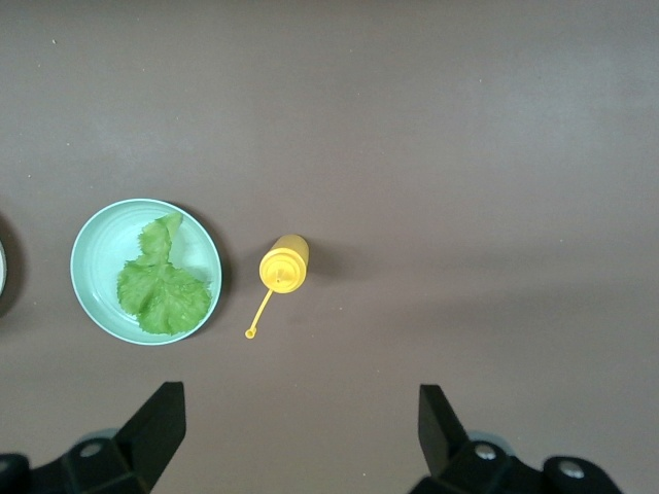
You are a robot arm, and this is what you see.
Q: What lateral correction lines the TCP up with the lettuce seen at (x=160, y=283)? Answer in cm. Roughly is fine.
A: 22 to the left
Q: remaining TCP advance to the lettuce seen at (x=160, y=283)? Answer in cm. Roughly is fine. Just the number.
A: 37
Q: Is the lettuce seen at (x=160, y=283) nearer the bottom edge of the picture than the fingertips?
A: no
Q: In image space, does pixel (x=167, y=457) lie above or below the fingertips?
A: below
